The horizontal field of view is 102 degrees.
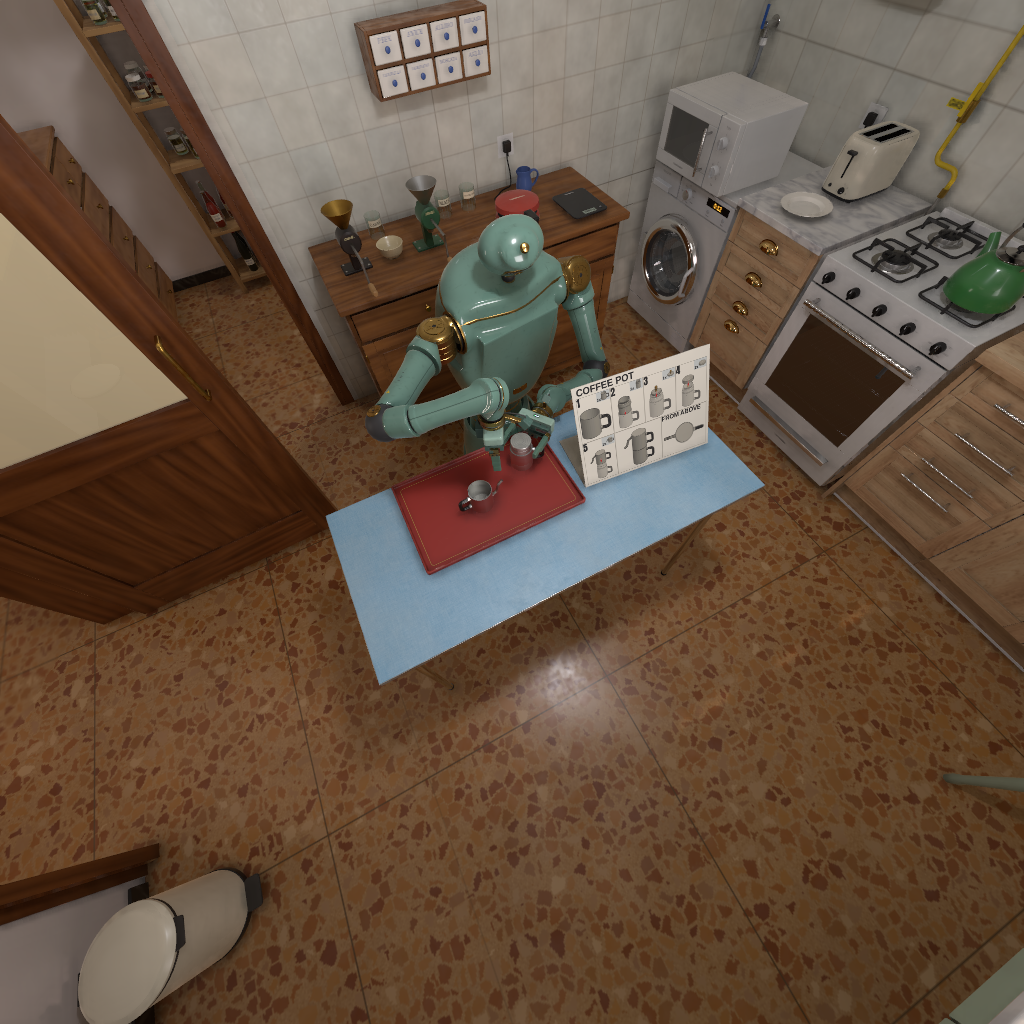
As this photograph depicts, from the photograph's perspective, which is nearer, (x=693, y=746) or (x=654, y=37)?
(x=693, y=746)

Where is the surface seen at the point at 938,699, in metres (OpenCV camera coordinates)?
(1.676, 0.737, 1.633)

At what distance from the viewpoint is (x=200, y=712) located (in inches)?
68.83

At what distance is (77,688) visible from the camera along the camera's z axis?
1.822m

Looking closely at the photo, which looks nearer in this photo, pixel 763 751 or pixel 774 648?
pixel 763 751

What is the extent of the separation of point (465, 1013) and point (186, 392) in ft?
6.927

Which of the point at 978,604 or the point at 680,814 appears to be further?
the point at 978,604

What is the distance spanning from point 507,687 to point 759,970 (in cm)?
114.5

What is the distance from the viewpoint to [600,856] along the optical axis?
4.771 feet

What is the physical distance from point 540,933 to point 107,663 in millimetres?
2098

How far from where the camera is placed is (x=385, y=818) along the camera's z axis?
5.047 ft

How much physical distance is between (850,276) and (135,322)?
2341mm

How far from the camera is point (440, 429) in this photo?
95.65 inches

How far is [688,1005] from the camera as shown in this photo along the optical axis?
1272mm

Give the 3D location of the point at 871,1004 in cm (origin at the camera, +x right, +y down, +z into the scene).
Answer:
(108.4, 148.6, 125.4)

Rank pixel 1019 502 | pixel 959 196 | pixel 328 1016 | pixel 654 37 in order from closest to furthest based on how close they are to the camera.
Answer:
pixel 328 1016
pixel 1019 502
pixel 959 196
pixel 654 37

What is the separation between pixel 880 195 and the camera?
1.759m

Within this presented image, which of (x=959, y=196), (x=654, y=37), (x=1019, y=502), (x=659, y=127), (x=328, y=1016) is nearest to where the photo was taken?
(x=328, y=1016)

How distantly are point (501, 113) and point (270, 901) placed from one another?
317.2cm

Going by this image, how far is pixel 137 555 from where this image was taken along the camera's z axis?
66.62 inches

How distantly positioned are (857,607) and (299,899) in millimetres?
2460

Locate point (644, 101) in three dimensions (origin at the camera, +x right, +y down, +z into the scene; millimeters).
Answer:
(637, -1972, 1997)

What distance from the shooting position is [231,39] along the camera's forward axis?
1309 millimetres
